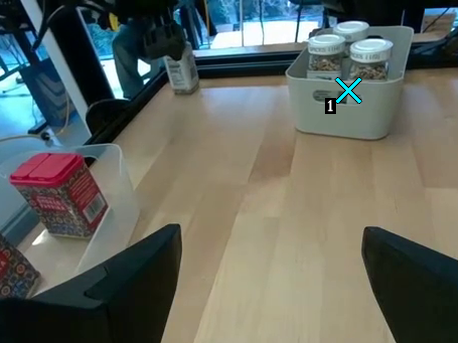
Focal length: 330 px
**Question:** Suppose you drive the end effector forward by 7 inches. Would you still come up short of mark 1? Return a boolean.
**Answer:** True

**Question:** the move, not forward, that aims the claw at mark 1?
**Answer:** The move is 4.7 inches right and 1.2 inches up.

